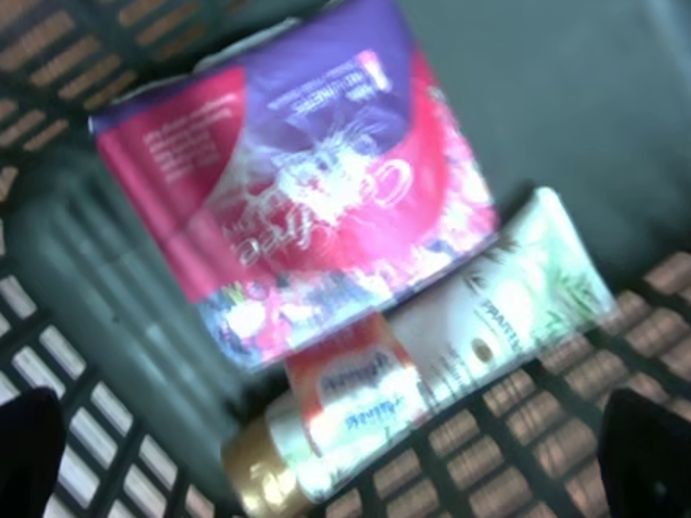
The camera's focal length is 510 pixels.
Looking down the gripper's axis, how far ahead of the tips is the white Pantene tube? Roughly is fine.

5 in or so.

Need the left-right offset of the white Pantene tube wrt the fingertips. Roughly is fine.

It comes to 4 in right.

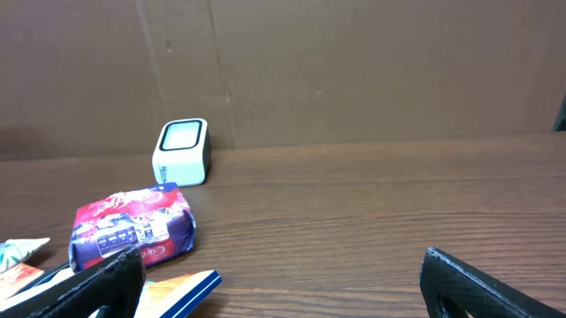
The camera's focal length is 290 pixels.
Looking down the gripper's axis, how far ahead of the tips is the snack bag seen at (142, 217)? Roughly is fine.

8 in or so.

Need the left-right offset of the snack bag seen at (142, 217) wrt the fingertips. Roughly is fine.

It comes to 6 in left.

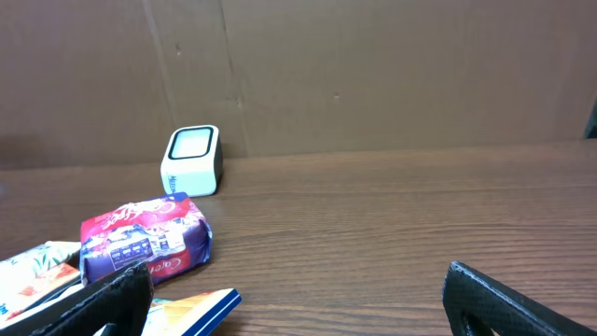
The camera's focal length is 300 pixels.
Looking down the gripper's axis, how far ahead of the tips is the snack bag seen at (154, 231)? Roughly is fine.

8 in or so.

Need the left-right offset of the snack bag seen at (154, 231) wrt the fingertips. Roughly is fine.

It comes to 6 in left.

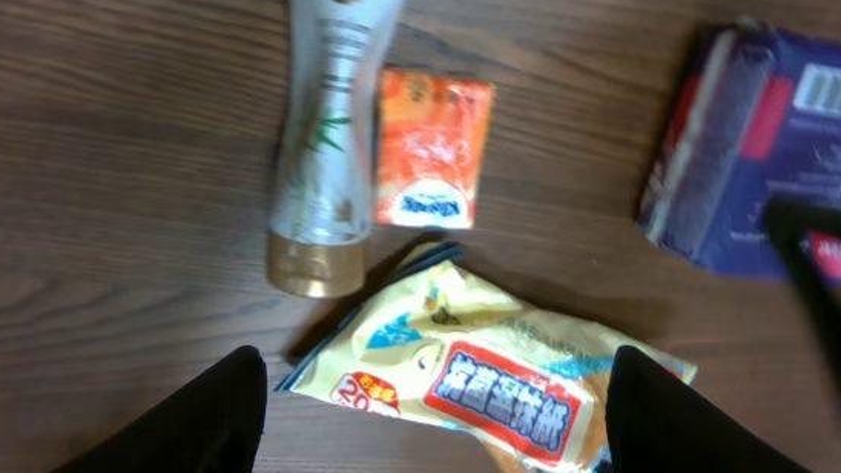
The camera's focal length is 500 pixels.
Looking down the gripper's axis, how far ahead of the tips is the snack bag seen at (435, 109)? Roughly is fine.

6 in or so.

